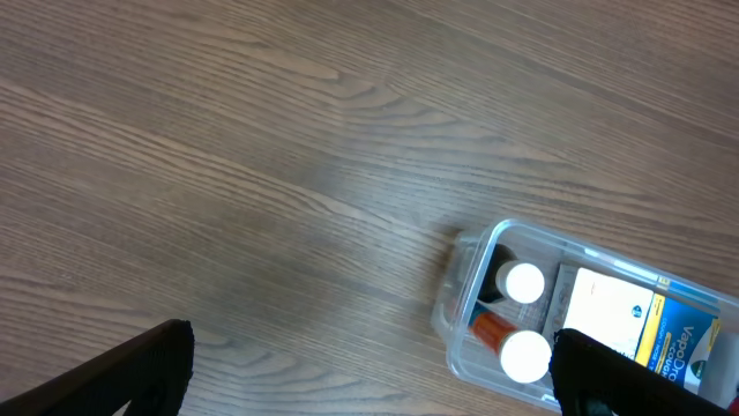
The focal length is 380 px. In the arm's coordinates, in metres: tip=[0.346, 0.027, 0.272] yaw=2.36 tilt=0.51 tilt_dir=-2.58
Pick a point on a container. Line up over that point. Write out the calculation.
Container: at (456, 312)
Where the gripper would land: (334, 254)
Error right in the picture ≈ 0.098 m
Error up in the picture ≈ -0.042 m
Picture right, in the arm's axes = (cos(yaw), sin(yaw)) = (cos(2.36), sin(2.36)) = (-0.710, 0.704)
Picture up, in the arm's axes = (-sin(yaw), cos(yaw)) = (-0.704, -0.710)
Move = error right * picture right + error up * picture up = 0.098 * (-0.710, 0.704) + (-0.042) * (-0.704, -0.710) = (-0.040, 0.099) m
Target = tip + move = (0.346, 0.027) + (-0.040, 0.099) = (0.306, 0.126) m
Distance to move = sqrt((-0.040)^2 + 0.099^2) = 0.107 m
Lined up before moving (within 0.02 m)? 0.107 >= 0.02, so no
